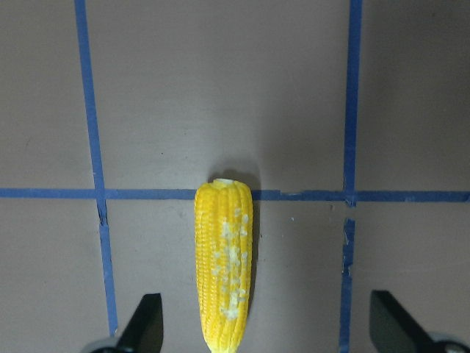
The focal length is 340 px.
**Does the TCP fall short of the corn located at x=222, y=200 after 17 centimetres along its heading?**
no

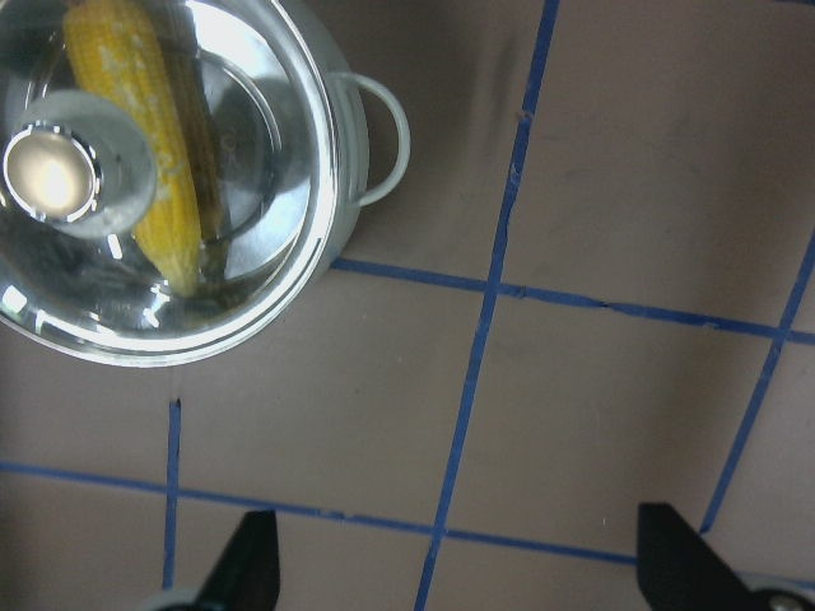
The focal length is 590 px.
**Does the TCP fall short of the corn located at x=111, y=43 after 11 centimetres along its heading?**
yes

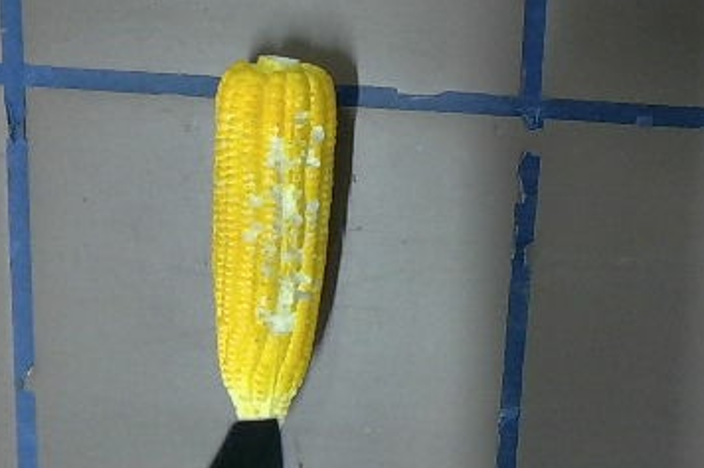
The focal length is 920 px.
**Does the TCP fall short of the corn located at x=273, y=103 after 30 centimetres along its heading?**
no

